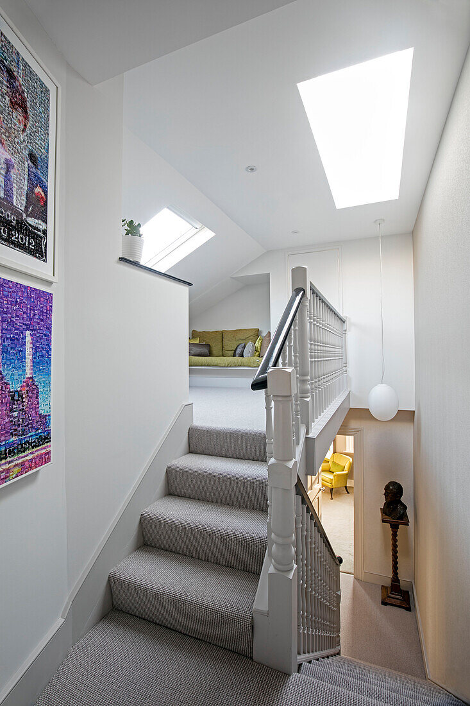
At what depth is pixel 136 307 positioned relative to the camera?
195cm

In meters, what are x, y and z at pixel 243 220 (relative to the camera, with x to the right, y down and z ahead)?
(0.10, -1.51, 3.93)

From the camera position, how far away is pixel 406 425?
4262 mm

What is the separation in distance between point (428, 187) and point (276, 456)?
2832 mm

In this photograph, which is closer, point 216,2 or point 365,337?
point 216,2

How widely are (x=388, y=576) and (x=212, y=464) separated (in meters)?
3.54

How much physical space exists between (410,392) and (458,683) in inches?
114

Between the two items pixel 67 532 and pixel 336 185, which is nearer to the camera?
pixel 67 532

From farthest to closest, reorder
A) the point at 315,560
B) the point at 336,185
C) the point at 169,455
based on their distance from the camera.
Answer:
the point at 336,185 → the point at 169,455 → the point at 315,560

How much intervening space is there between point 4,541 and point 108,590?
0.75m

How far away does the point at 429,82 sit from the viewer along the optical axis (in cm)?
192

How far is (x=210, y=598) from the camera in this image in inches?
58.6

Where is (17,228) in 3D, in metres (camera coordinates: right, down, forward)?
(-0.74, -0.42, 1.17)

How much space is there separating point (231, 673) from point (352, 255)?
14.2 feet

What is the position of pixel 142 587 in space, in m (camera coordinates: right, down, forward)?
(-0.43, 1.09, 1.60)

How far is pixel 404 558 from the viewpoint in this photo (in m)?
4.18

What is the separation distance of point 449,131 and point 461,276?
39.6 inches

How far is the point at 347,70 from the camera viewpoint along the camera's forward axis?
215 centimetres

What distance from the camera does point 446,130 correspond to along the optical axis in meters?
2.16

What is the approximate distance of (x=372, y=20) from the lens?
62.9 inches

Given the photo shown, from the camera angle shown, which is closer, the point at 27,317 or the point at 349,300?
the point at 27,317

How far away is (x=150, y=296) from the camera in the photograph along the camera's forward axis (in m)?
2.09

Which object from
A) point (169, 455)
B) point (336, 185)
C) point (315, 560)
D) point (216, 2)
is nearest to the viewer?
point (216, 2)
